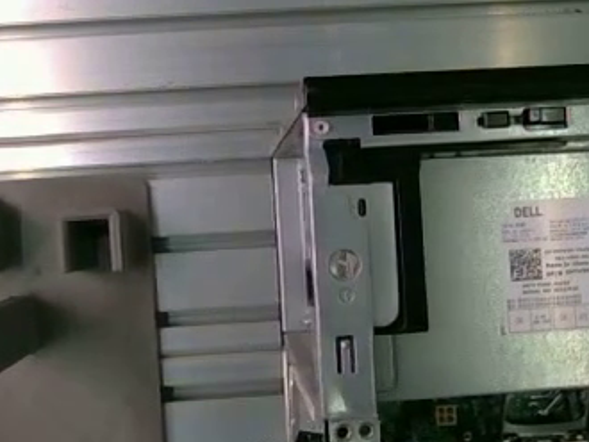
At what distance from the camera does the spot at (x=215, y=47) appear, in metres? 0.381 m
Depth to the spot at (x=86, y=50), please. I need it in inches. 14.8 in
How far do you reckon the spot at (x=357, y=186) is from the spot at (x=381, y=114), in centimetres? 2.3 cm
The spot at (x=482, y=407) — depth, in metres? 0.373 m
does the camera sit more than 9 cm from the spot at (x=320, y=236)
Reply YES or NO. YES
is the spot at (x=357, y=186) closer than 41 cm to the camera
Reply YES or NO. YES
